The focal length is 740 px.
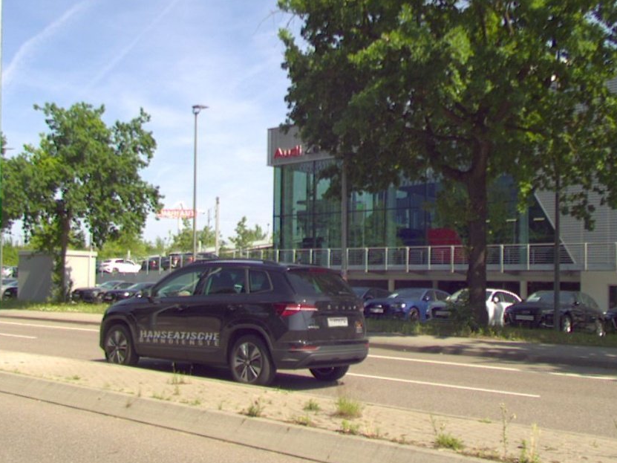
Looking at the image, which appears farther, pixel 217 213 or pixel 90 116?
pixel 217 213

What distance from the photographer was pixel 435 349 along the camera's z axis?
346 inches

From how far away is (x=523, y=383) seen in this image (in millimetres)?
10709

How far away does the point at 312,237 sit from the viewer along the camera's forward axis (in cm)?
7375

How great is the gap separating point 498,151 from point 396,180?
728 cm

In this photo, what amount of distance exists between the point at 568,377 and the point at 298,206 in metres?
58.4

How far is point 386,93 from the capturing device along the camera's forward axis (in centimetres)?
1584

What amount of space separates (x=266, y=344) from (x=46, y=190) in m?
23.8

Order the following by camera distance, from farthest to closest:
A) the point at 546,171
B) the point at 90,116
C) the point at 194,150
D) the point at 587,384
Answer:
the point at 90,116 > the point at 194,150 > the point at 546,171 > the point at 587,384

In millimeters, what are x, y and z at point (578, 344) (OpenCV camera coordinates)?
(6028, 2452, 16719)

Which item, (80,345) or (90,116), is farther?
(90,116)

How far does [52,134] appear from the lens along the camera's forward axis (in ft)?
108

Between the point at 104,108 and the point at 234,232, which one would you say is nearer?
the point at 104,108

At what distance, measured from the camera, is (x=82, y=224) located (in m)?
33.5

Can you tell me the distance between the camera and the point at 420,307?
8634mm

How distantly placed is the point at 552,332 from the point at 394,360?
39.4 ft

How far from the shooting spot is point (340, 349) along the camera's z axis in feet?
26.6

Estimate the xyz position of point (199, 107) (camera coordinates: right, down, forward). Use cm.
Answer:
(-450, -494, 3051)

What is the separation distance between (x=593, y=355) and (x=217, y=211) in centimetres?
5750

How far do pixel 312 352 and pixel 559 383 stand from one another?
14.1 ft

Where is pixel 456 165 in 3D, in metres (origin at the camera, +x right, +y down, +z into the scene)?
(4.14, -1.80, 20.97)

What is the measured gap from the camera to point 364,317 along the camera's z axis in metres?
8.24

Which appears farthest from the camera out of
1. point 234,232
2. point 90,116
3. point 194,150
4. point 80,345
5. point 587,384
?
point 234,232
